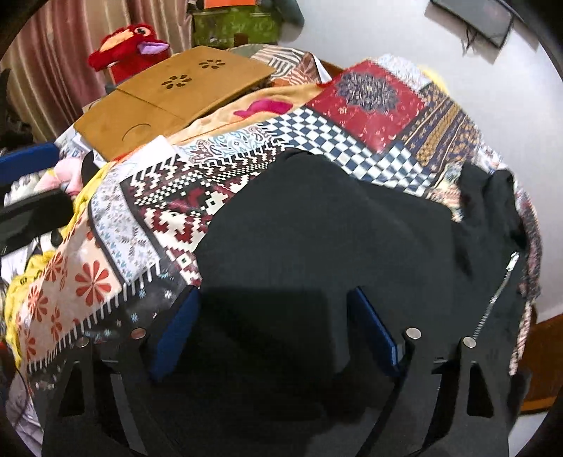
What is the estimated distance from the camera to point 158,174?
6.31 inches

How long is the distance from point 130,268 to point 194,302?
85mm

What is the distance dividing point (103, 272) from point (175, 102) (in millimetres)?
403

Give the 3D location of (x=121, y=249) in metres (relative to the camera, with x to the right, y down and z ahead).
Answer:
(-0.124, 0.014, 0.142)

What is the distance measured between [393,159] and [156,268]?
0.31m

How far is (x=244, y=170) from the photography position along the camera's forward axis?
211 millimetres

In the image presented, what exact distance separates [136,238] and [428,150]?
410mm

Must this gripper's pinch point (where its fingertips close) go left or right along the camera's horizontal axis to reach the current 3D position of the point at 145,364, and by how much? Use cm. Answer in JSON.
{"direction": "left", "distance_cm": 4.4}

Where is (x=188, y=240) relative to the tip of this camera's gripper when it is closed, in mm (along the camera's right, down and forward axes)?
(-67, -30, 28)

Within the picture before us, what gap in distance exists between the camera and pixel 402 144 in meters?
0.27

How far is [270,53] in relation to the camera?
61.2cm

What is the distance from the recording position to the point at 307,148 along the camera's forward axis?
26.8cm

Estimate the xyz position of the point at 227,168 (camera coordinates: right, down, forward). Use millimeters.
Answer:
(-48, -64, 206)

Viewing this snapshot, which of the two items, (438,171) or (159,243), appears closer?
(159,243)

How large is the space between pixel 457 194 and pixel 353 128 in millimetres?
188

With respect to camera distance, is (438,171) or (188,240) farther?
(438,171)

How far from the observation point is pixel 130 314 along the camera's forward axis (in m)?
0.13

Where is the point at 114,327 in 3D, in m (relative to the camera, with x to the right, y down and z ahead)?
(-0.129, 0.076, 0.126)

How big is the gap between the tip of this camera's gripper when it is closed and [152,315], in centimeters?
9.9

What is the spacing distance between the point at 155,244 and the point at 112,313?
71 millimetres

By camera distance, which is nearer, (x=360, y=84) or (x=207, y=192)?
(x=207, y=192)

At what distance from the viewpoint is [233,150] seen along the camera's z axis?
0.24 metres

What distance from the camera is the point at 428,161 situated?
10.49 inches

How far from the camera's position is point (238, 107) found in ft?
1.14

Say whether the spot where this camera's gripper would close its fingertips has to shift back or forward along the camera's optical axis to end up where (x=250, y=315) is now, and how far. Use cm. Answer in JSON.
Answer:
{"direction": "back", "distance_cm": 2.7}
